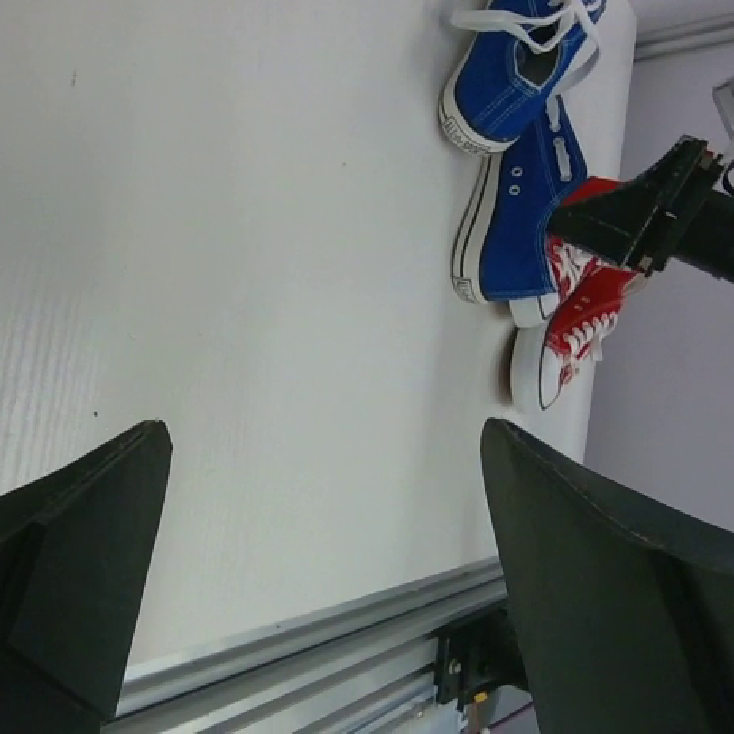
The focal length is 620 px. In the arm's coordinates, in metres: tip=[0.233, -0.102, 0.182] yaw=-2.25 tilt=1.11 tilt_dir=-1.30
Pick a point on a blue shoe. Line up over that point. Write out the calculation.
Blue shoe: pixel (535, 48)
Where the gripper would land: (22, 385)
Gap right in the picture ≈ 0.328 m
Gap up in the picture ≈ 0.220 m
Picture right, in the arm's axes = (cos(yaw), sin(yaw)) = (cos(-2.25), sin(-2.25)) = (-0.628, -0.778)
Picture up, in the arm's axes = (-sin(yaw), cos(yaw)) = (0.778, -0.628)
Move = gap right × picture right + gap up × picture up = 0.328 × (-0.628, -0.778) + 0.220 × (0.778, -0.628) = (-0.035, -0.393) m
New position = tip + move = (0.233, -0.102) + (-0.035, -0.393) = (0.198, -0.495) m
Distance to move = √((-0.035)² + (-0.393)²) = 0.395 m
Already lined up (within 0.02 m)? 0.395 ≥ 0.02, so no
